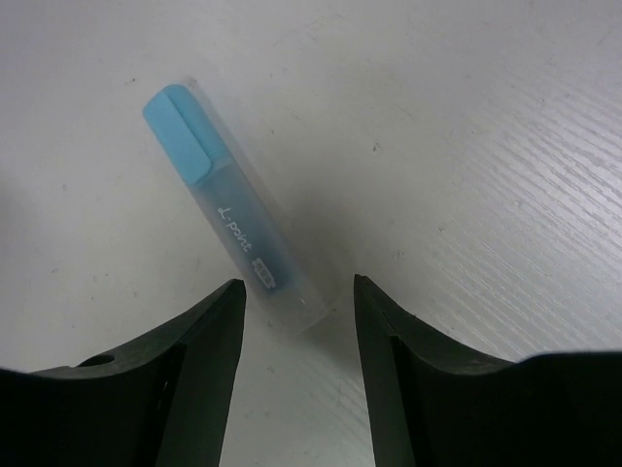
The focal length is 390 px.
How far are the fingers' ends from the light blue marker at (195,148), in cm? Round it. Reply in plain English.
About 7 centimetres from the light blue marker.
